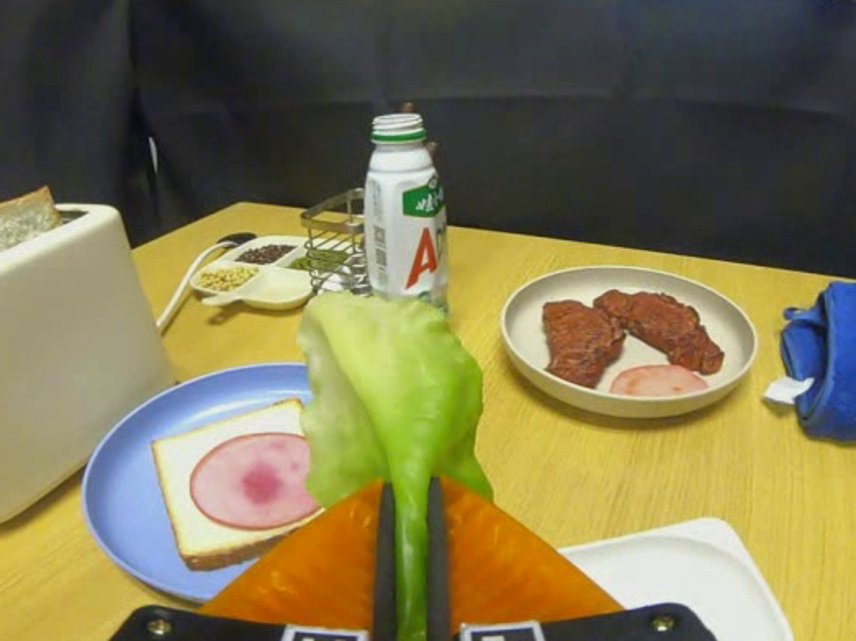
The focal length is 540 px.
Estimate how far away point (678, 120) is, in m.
0.569
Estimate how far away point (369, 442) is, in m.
0.155
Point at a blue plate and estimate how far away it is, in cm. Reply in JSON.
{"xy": [123, 475], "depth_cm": 27.3}
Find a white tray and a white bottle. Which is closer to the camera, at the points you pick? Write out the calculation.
White tray: at (704, 591), depth ≈ 18.5 cm
White bottle: at (405, 215), depth ≈ 38.7 cm
Depths: 18.5 < 38.7
Closer: white tray
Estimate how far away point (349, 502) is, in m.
0.127
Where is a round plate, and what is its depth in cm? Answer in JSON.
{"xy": [629, 340], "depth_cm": 42.0}
